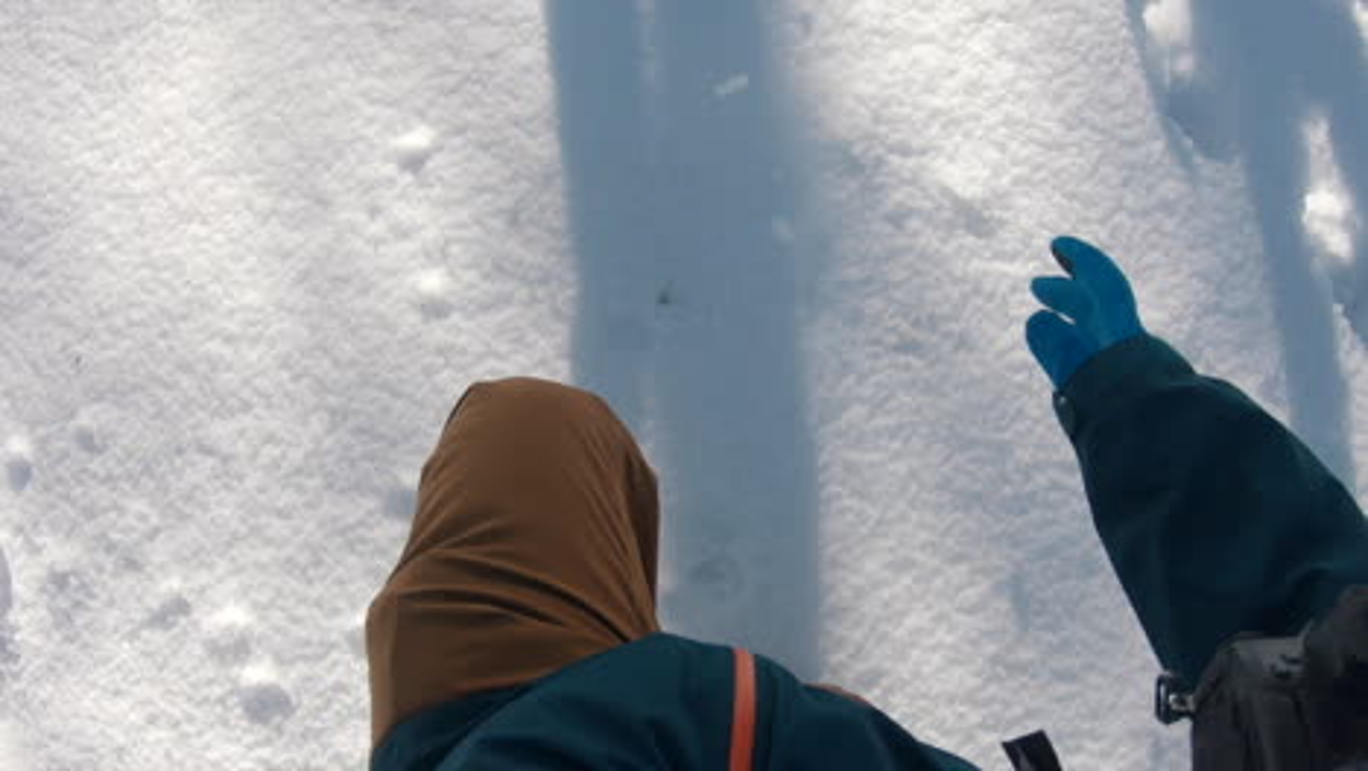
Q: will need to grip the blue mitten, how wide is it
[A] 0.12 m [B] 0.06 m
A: A
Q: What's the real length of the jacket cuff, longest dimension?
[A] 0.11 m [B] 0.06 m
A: A
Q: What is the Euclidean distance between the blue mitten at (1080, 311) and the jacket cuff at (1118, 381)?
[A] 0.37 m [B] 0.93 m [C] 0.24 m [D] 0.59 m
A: C
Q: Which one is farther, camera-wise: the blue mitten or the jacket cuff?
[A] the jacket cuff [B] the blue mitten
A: B
